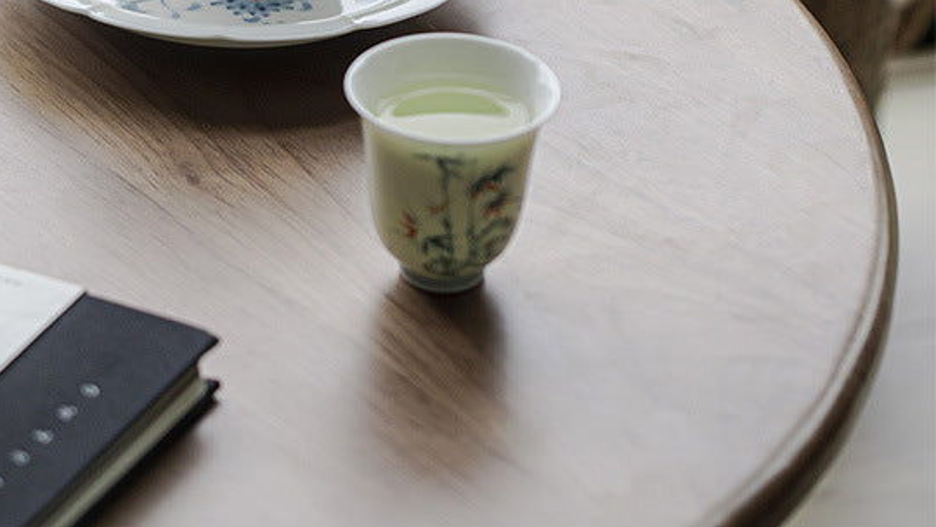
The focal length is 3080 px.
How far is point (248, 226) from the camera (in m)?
0.871
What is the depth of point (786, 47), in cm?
95.3
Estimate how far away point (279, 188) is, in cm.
88.5
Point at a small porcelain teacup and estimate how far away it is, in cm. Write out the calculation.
Location: (448, 148)
Edge pixels: (441, 290), (455, 33)
Apparent span = √((455 − 441)² + (290 − 33)²) = 257 px
Actual span ≈ 7.0 cm
Distance = focal length × actual span ÷ apparent span = 3080 × 7.0 ÷ 257 = 83.9 cm
